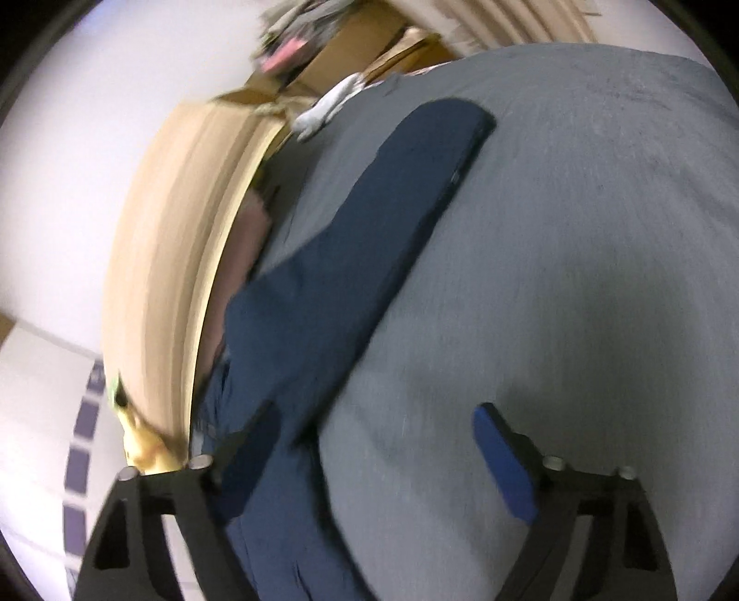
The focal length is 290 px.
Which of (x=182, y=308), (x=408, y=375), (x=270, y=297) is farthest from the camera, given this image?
(x=182, y=308)

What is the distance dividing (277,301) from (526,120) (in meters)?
0.27

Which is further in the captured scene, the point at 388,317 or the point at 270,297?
the point at 270,297

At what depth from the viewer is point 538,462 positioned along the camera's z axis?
0.07 meters

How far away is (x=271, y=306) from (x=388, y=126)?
29.4 cm

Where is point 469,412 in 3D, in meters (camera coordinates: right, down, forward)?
(0.050, 0.046, 0.138)

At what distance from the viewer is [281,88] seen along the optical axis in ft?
2.89

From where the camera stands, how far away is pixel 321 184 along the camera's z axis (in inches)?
16.77

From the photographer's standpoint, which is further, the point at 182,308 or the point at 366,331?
the point at 182,308

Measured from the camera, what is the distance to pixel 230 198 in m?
0.45

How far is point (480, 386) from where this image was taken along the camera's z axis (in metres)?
0.14

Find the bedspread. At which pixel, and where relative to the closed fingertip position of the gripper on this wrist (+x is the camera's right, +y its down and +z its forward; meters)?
(578,254), offset (0.104, -0.072, -0.014)

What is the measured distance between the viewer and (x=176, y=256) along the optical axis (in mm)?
461

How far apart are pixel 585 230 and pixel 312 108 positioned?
2.778 feet

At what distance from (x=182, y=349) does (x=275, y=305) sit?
1.673ft

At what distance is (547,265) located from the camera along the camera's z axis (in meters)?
0.13

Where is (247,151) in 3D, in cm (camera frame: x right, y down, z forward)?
(-23.4, -31.7, 41.5)

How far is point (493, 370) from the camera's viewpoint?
13.5cm
